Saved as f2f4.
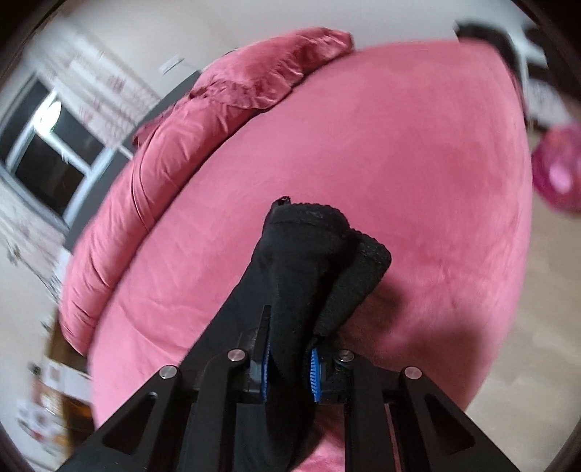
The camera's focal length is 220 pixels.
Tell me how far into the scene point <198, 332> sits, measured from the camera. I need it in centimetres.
27.0 cm.
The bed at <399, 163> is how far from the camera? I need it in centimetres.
22.6 cm.
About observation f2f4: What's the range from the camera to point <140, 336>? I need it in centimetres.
35.9 cm.
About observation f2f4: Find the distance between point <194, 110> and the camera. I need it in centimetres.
55.4 cm.
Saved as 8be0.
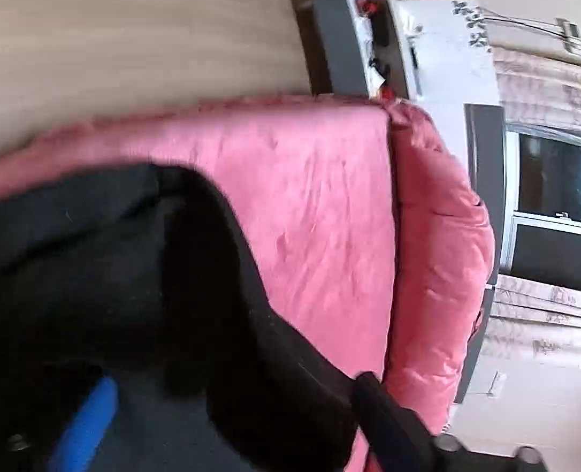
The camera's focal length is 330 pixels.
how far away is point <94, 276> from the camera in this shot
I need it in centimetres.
9.5 cm.
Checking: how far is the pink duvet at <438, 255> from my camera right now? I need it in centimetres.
52.4 cm.
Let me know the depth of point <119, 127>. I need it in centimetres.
14.4 cm.
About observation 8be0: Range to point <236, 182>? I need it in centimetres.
18.4 cm.
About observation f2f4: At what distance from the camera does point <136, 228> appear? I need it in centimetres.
56.9 cm.
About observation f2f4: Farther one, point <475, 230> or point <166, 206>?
Point <166, 206>.
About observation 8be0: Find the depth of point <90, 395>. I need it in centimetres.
7.3 cm.
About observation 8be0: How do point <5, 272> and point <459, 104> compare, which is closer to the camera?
Point <5, 272>.
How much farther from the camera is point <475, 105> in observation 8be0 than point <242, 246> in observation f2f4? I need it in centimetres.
104.4 cm.
